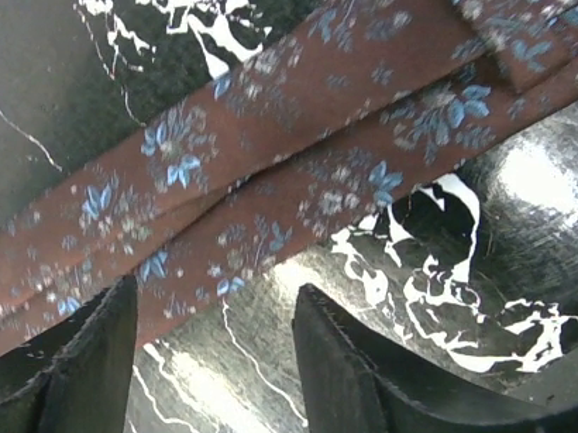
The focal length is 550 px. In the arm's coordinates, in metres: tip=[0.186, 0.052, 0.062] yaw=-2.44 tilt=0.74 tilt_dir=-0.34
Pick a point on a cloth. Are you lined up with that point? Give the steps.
Cloth: at (513, 2)
Spot straight below the gripper: (261, 256)
Gap right in the picture ≈ 0.067 m
Gap up in the picture ≈ 0.075 m
Picture right, in the arm's axes = (cos(yaw), sin(yaw)) = (cos(-2.44), sin(-2.44)) = (-0.764, -0.645)
Picture up, in the arm's axes = (-sin(yaw), cos(yaw)) = (0.645, -0.764)
Move = gap right * picture right + gap up * picture up = 0.067 * (-0.764, -0.645) + 0.075 * (0.645, -0.764) = (-0.003, -0.101) m
New position = tip + move = (0.186, 0.052) + (-0.003, -0.101) = (0.183, -0.049) m
Length of the move = sqrt((-0.003)^2 + (-0.101)^2) = 0.101 m
Lined up (within 0.02 m)? 0.101 >= 0.02, so no
